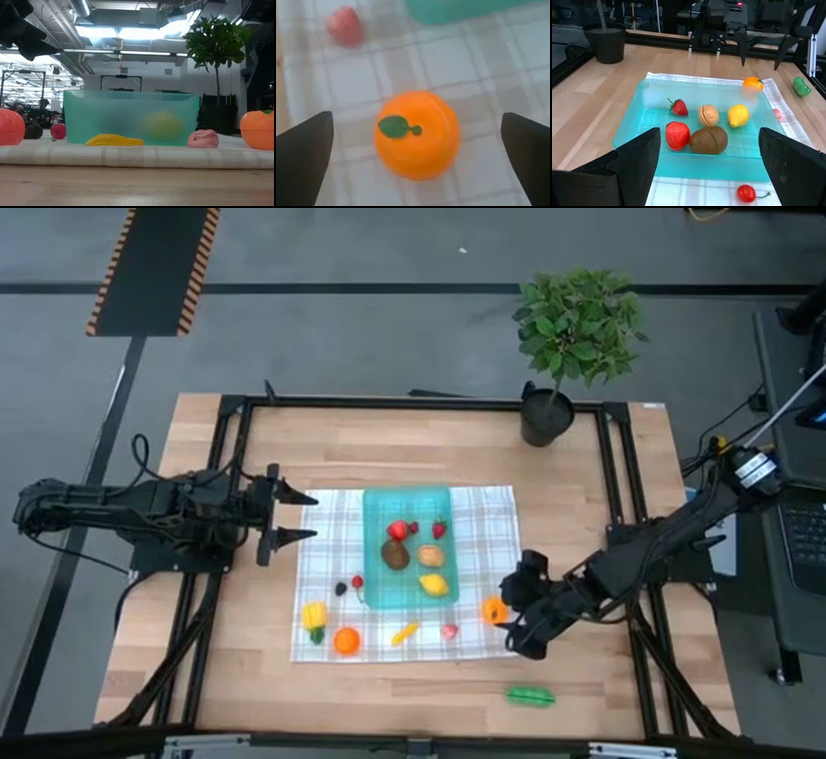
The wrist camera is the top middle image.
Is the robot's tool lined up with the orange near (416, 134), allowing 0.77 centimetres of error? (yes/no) No
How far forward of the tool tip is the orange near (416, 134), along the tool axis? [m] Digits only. 0.025
